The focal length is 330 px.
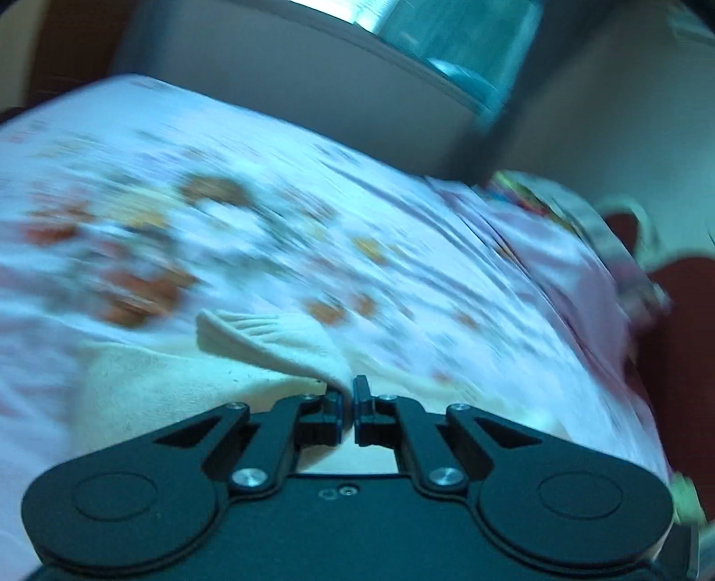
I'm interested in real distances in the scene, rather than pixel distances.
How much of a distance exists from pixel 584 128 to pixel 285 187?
180.5cm

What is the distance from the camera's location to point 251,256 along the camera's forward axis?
0.395 meters

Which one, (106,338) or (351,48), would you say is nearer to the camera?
(106,338)

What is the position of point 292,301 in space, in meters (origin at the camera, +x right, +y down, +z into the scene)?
(-0.063, -0.001, 0.370)

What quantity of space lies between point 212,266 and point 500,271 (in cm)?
69.0

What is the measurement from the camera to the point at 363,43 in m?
1.281

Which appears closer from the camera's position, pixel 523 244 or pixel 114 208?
pixel 114 208

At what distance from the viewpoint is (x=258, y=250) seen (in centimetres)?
40.7

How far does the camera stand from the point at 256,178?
0.556 metres

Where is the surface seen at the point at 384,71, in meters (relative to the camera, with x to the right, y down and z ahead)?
(0.177, -1.170, 1.379)

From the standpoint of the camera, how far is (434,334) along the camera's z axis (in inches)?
18.01

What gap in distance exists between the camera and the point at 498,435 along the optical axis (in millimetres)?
80

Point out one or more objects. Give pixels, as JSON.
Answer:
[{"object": "sleeve", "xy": [268, 340]}]

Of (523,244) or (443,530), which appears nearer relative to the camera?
(443,530)

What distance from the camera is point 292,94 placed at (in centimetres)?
138.2

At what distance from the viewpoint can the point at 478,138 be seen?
60.87 inches

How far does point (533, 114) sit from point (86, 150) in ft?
6.629

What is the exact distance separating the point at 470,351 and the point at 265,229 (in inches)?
13.56
